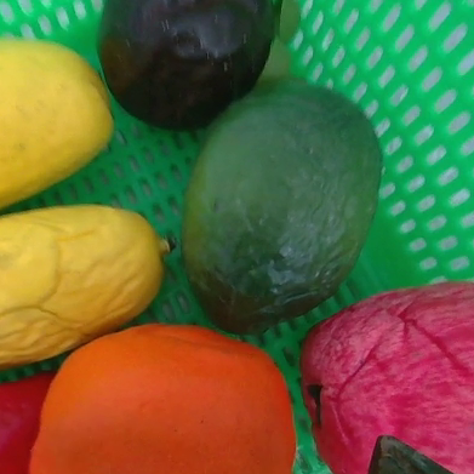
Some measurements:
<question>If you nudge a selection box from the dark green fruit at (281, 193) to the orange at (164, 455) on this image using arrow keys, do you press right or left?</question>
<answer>Left</answer>
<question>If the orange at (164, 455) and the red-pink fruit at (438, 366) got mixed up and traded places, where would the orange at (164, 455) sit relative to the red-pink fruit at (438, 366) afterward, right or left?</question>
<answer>Right</answer>
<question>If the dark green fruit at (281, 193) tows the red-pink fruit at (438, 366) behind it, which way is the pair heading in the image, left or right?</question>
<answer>Left</answer>
